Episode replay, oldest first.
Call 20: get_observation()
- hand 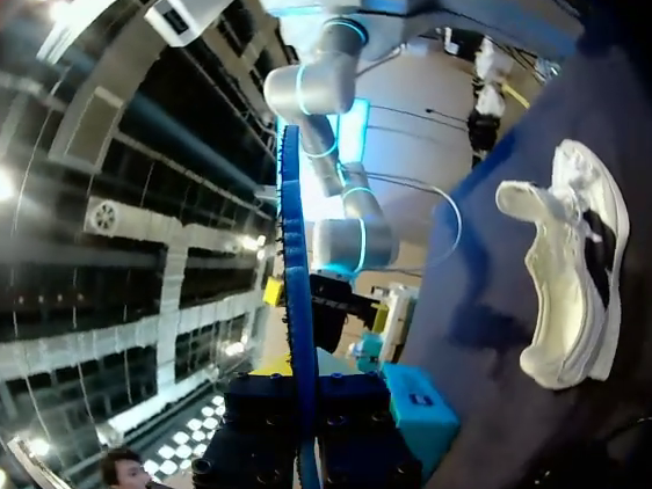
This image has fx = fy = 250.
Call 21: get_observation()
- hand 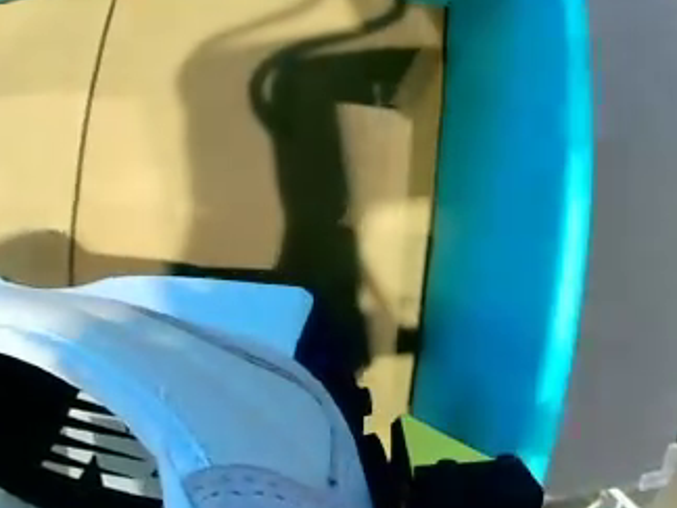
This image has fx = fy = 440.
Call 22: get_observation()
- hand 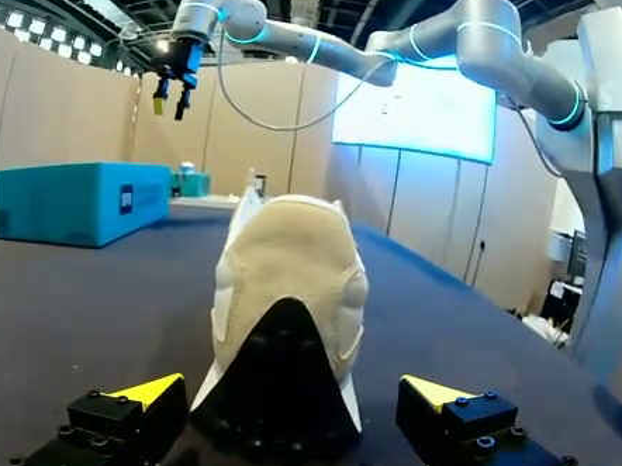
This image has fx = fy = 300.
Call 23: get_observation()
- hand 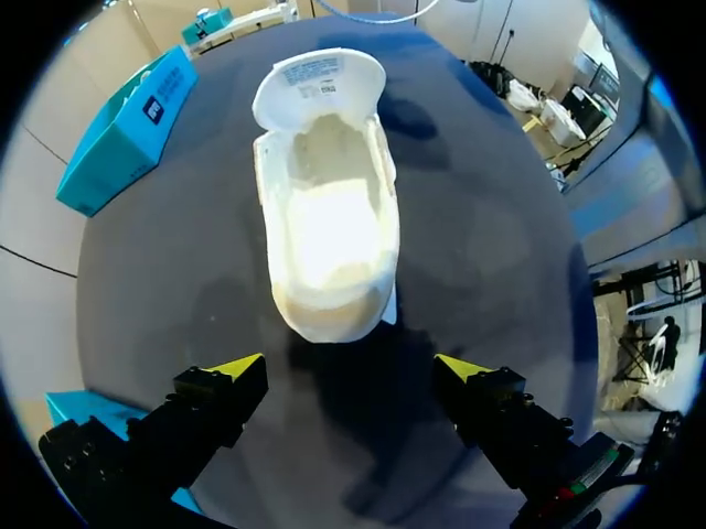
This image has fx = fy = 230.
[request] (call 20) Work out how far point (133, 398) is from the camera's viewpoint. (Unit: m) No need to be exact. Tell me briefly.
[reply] It's 3.2 metres away.
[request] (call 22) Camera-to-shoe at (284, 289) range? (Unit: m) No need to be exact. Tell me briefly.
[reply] It's 0.1 metres away.
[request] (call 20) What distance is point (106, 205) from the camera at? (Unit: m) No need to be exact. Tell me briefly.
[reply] About 2.8 metres.
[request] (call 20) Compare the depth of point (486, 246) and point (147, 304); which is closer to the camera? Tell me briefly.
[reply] Point (486, 246) is closer to the camera.
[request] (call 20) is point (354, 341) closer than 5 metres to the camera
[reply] Yep.
